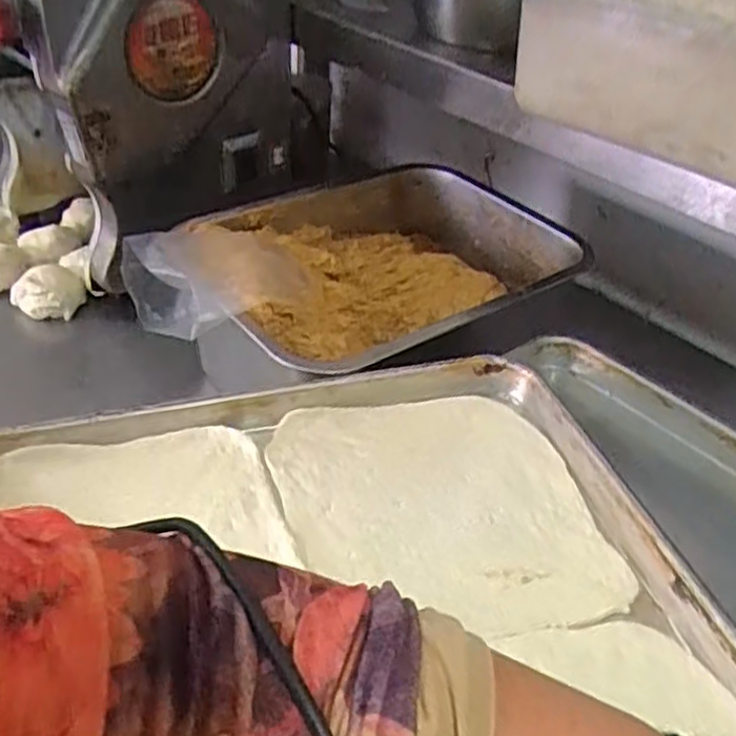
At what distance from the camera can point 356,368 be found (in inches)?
21.60

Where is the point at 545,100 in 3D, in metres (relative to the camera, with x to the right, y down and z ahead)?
(0.134, -0.203, 0.561)

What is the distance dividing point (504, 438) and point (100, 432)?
0.893 ft

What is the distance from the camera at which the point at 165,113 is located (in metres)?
0.757

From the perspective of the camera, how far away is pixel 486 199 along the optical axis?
0.790 metres

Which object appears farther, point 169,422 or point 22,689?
point 169,422

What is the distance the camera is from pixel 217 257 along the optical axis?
607 millimetres

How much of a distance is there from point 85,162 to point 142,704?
23.20 inches

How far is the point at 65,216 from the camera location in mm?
936

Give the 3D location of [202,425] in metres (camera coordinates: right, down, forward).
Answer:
(-0.113, 0.039, 0.503)

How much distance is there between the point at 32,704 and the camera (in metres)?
0.176

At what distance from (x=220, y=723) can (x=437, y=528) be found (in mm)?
265

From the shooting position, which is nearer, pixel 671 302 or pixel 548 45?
pixel 548 45

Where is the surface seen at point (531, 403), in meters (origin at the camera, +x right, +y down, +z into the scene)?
(0.119, 0.026, 0.541)

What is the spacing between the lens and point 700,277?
2.891ft

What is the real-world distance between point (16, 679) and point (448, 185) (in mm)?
718

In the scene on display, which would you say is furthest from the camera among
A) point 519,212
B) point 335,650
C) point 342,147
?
point 342,147

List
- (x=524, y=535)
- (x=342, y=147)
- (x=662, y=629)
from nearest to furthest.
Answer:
(x=662, y=629) → (x=524, y=535) → (x=342, y=147)

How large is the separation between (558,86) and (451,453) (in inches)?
11.05

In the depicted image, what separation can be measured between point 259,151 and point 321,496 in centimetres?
46.9

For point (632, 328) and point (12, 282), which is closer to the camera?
point (12, 282)

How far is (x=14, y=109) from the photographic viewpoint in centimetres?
82.4

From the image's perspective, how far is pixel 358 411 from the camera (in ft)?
1.756
